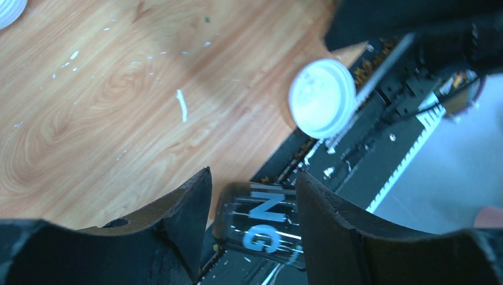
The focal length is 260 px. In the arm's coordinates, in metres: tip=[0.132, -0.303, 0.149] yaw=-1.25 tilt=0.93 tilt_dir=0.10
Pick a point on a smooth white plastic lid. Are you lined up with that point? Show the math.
Smooth white plastic lid: at (322, 95)
Spot straight below the gripper: (217, 160)
Gap right in the image ≈ 0.127 m
Gap up in the image ≈ 0.080 m
Image right, in the arm's axes = (cos(yaw), sin(yaw)) = (cos(-1.25), sin(-1.25)) = (0.315, -0.949)
Image up, in the arm's axes = (-sin(yaw), cos(yaw)) = (0.949, 0.315)
Move = gap right · image right + gap up · image up = 0.127 · (0.315, -0.949) + 0.080 · (0.949, 0.315) = (0.116, -0.095) m
Goal = tip + move = (0.132, -0.303) + (0.116, -0.095) = (0.248, -0.398) m
Distance to move = √(0.116² + (-0.095)²) = 0.150 m
Lined up (within 0.02 m)? 0.150 ≥ 0.02, so no
